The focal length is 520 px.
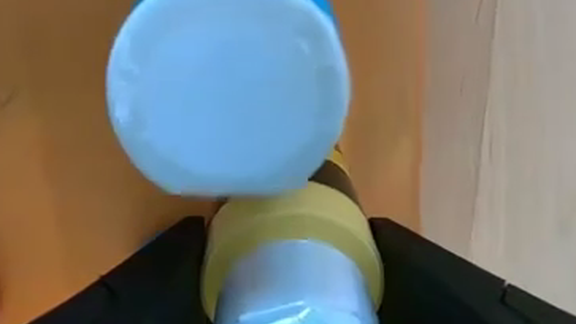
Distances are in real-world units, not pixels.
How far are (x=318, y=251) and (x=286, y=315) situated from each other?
0.02 m

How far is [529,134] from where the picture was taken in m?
0.17

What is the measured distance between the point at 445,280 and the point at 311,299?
0.90 inches

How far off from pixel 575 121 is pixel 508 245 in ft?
0.15

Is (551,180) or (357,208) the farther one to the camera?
(551,180)

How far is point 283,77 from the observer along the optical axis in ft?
0.18

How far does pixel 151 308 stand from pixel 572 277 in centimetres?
17.0

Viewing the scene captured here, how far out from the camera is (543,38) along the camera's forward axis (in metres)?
0.15

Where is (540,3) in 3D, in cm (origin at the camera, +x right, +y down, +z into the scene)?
(7.1, -4.5, 15.2)

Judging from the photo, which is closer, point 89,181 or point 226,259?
point 226,259

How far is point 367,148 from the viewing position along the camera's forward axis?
16.3 centimetres

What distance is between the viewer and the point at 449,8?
15.0cm

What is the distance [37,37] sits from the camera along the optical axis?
0.14m

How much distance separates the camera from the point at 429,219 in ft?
0.57

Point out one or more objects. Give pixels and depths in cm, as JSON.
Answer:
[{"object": "small pot", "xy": [294, 312], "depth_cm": 6.6}]

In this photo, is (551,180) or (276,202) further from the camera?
(551,180)

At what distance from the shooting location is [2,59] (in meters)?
0.14

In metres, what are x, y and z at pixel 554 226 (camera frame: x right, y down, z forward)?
(0.088, 0.021, 0.180)
